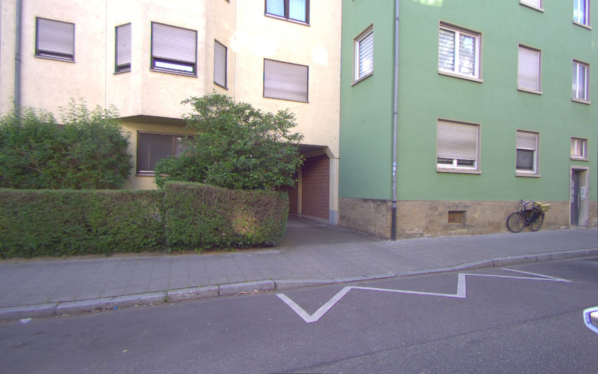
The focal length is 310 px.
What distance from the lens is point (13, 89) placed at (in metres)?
7.94

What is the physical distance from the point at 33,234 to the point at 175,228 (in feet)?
8.14

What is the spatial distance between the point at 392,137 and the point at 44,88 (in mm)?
9744

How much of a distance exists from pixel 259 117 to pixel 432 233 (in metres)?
6.35

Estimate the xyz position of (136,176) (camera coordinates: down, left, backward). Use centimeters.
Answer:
(-37, 494, -917)

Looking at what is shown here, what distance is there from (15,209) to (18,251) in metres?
0.77

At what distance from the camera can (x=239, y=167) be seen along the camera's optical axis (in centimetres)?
720

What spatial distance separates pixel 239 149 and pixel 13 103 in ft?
20.4

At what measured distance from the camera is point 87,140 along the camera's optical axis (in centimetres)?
693

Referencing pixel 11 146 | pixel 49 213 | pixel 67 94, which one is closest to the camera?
pixel 49 213

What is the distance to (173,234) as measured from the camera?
6.41m

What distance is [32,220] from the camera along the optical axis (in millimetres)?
5689

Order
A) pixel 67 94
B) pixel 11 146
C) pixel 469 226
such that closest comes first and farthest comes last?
pixel 11 146
pixel 67 94
pixel 469 226

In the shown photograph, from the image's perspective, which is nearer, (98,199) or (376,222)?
(98,199)

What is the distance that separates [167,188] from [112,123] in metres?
3.98

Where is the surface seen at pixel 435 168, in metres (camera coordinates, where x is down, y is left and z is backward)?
(-0.63, -4.20, -9.63)

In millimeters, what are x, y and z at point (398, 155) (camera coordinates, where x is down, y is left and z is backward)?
(-975, -2897, -9147)

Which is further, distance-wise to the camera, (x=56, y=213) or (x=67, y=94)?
(x=67, y=94)

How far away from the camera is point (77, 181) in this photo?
844 cm

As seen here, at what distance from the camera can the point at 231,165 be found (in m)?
6.85

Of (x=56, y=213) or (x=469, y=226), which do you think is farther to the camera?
(x=469, y=226)

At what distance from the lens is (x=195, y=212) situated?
258 inches

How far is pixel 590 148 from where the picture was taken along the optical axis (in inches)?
511
